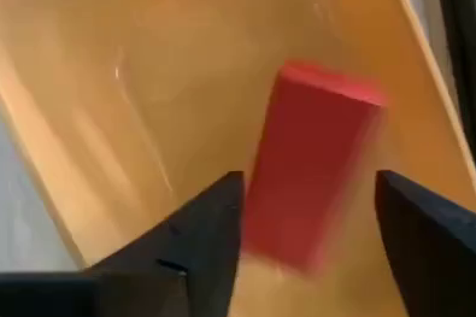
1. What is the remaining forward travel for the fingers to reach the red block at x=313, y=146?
It's 1.0 cm.
